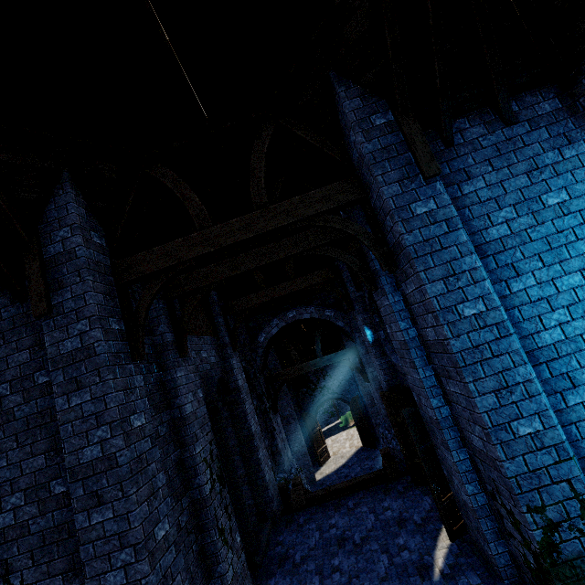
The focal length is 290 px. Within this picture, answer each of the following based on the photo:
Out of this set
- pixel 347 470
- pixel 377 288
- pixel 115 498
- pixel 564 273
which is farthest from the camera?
pixel 347 470

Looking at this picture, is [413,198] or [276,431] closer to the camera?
[413,198]

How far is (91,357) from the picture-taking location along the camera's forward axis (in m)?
4.07

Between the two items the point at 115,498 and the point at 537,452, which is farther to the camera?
the point at 115,498

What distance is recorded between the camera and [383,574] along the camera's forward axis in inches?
226

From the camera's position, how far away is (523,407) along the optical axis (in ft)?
11.5

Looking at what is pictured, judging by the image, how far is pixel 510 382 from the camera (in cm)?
355

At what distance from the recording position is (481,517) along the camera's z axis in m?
4.96

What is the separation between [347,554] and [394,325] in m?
5.34

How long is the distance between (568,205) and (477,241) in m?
1.36

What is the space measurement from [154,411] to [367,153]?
556 cm

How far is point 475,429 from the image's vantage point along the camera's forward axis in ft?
12.3

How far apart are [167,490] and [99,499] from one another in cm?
96

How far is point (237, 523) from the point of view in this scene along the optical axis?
6.80 metres

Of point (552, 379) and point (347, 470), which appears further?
point (347, 470)

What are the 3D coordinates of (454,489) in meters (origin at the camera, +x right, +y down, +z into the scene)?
(3.13, 3.80, 5.64)

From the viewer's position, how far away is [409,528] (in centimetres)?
671

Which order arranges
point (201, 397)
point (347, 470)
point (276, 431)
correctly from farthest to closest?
point (347, 470)
point (276, 431)
point (201, 397)

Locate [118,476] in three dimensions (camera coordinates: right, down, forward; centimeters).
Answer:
(-225, 237, 377)

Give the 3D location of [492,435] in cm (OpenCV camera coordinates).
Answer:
(237, 170, 347)

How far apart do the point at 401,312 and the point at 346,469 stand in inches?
626

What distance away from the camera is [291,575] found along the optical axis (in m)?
6.54

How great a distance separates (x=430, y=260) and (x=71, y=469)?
18.0 ft
